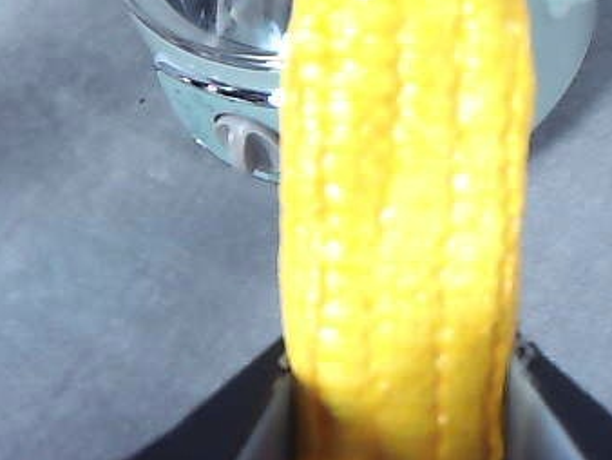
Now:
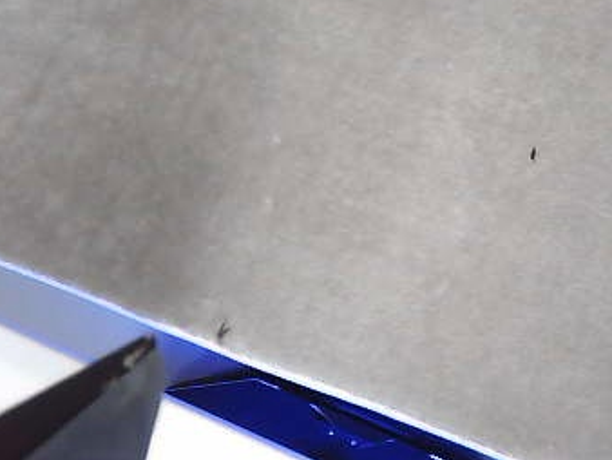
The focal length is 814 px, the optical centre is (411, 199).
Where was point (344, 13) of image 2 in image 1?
hidden
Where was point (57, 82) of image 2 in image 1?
[87, 375]
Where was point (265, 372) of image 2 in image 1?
out of view
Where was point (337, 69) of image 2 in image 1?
hidden
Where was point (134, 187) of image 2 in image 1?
out of view
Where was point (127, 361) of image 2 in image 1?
on the gripper
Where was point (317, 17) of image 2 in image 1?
hidden
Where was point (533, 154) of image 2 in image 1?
out of view
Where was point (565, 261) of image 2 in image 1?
out of view
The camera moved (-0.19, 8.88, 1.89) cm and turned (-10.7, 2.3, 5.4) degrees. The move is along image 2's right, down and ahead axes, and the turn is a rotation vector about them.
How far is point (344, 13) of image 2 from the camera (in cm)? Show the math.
Match in image 1: hidden, so can't triangulate
Depth by eye: about 40.5 cm
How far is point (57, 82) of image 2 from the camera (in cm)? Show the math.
Match in image 1: (87, 375)
Lens distortion: small
With the camera's turn undone = (87, 375) rotated by (10.7, -2.3, -5.4) degrees = (68, 253)
Parallax in y = 253 - 82 = 171 px
Pixels from centre = 253 - 199 = 54 px
Depth = (focal length * move down - pixels from centre * move ahead) / parallax = (814 * 8.88 - 54 * 1.89) / 171 = (7228.32 - 102.06) / 171 = 7126.26 / 171 = 41.7 cm
